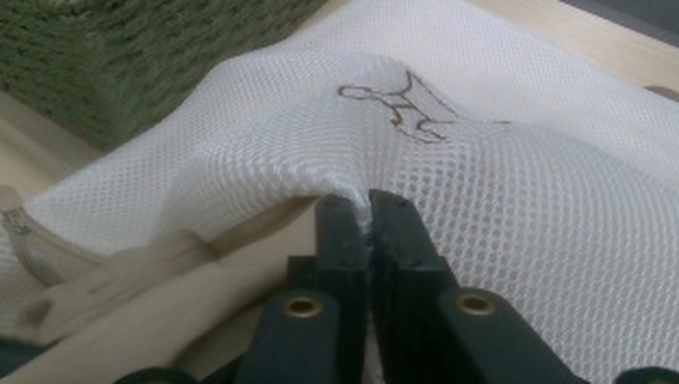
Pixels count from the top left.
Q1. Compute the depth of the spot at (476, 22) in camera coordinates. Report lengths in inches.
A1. 16

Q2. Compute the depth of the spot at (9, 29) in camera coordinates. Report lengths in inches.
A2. 10

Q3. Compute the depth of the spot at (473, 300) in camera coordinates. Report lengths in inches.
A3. 3

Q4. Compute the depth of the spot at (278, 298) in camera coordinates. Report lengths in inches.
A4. 3

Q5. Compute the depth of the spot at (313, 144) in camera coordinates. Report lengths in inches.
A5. 6

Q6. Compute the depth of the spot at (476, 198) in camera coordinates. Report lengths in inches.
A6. 6

